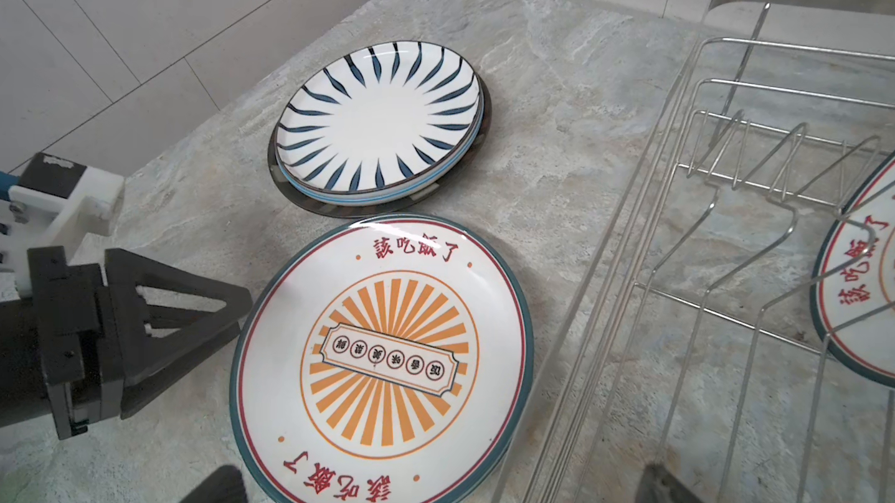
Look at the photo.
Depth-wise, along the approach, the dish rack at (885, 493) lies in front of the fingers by 76 mm.
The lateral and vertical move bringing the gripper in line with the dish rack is 237 mm right and 112 mm down.
